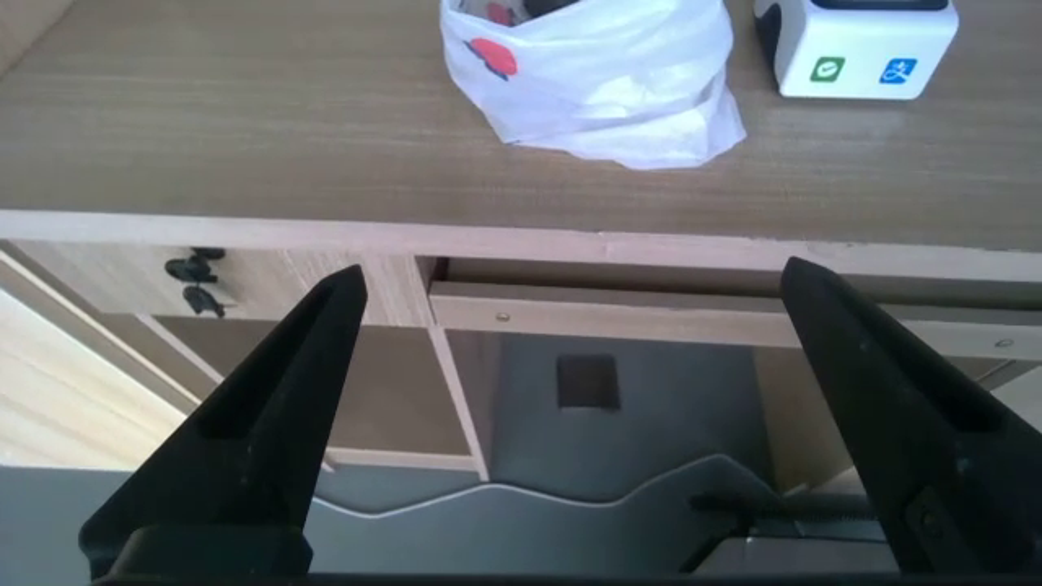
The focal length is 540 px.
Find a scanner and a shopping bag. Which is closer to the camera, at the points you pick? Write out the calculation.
Scanner: pixel (855, 49), depth ≈ 30.8 cm
Shopping bag: pixel (603, 82), depth ≈ 25.0 cm
Compare the depths: 25.0 < 30.8
Closer to the camera: shopping bag
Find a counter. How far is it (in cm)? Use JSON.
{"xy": [245, 131], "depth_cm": 33.1}
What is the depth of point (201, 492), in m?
0.07
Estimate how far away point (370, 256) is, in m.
0.34
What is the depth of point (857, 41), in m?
0.30
